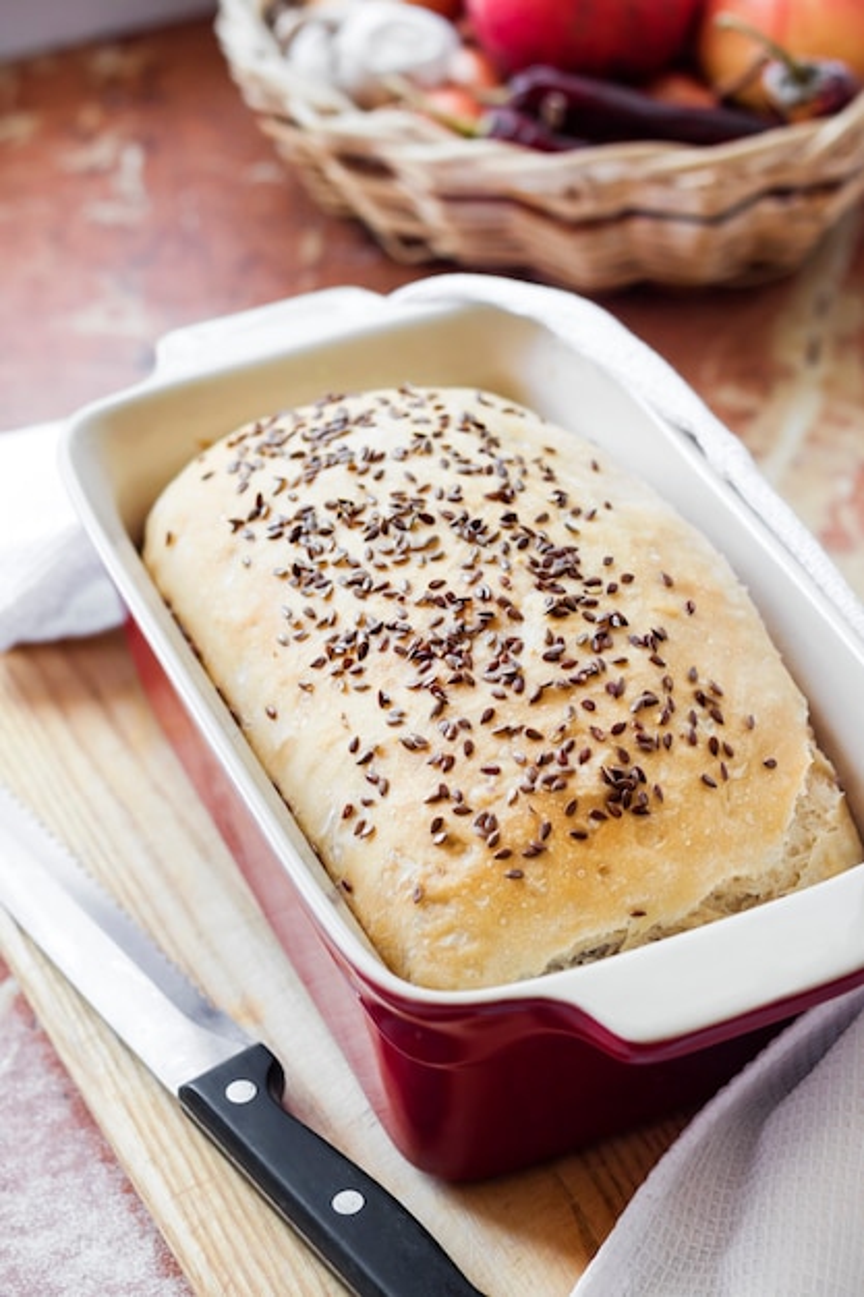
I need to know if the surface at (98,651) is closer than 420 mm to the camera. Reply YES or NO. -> NO
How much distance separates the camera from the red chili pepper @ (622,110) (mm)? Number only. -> 986
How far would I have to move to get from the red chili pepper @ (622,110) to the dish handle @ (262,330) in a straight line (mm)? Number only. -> 172
